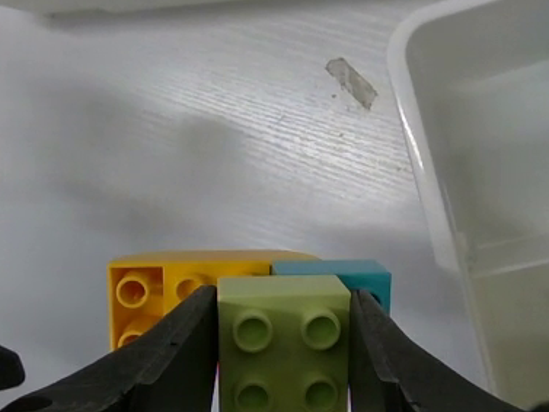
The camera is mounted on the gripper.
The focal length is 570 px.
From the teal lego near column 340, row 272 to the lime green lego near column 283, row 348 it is 3.1 centimeters.
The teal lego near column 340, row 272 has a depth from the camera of 15.3 centimeters.
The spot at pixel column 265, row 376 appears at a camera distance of 13.1 centimeters.
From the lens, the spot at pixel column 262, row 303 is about 13.0 centimeters away.
